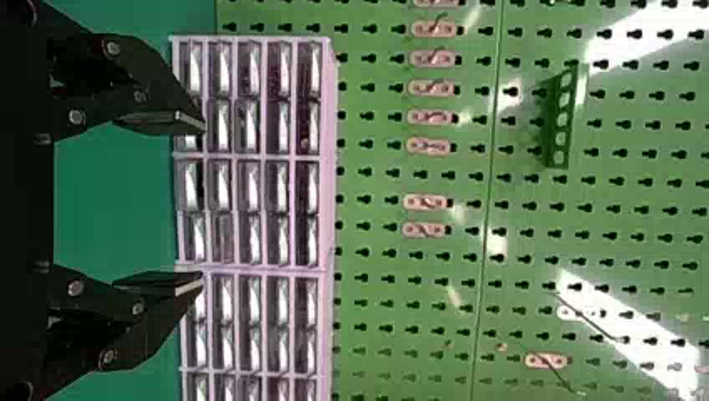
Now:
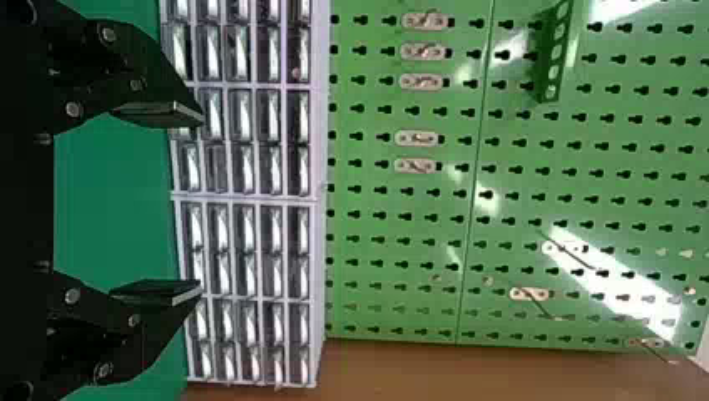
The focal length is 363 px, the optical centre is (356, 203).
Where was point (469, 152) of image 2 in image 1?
[478, 216]
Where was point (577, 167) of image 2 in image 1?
[590, 230]
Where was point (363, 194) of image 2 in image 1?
[371, 258]
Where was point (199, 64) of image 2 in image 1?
[209, 136]
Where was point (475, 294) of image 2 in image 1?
[489, 362]
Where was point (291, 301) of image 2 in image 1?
[297, 377]
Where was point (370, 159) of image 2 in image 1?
[378, 222]
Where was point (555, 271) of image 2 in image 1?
[573, 337]
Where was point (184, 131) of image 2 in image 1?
[192, 201]
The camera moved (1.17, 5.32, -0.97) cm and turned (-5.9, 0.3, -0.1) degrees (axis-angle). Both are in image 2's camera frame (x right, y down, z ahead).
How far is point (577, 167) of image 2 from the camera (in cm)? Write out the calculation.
In image 1: (590, 230)
Lens distortion: small
Without the rotation = (590, 230) rotated by (5.9, -0.3, 0.1) degrees = (587, 193)
Shift in y = 193 - 167 = 26 px
Pixels from centre = 193 - 203 = -10 px
Depth = (focal length × move down - pixels from centre × move ahead) / shift = (363 × 5.32 - (-10) × (-0.97)) / 26 = (1931.16 - 9.7) / 26 = 1921.46 / 26 = 73.9 cm
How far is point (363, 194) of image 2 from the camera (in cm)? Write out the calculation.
In image 1: (371, 258)
Lens distortion: small
Without the rotation = (371, 258) rotated by (5.9, -0.3, 0.1) degrees = (369, 220)
Shift in y = 220 - 194 = 26 px
Pixels from centre = 220 - 203 = 17 px
Depth = (focal length × move down - pixels from centre × move ahead) / shift = (363 × 5.32 - 17 × (-0.97)) / 26 = (1931.16 - (-16.49)) / 26 = 1947.65 / 26 = 74.9 cm
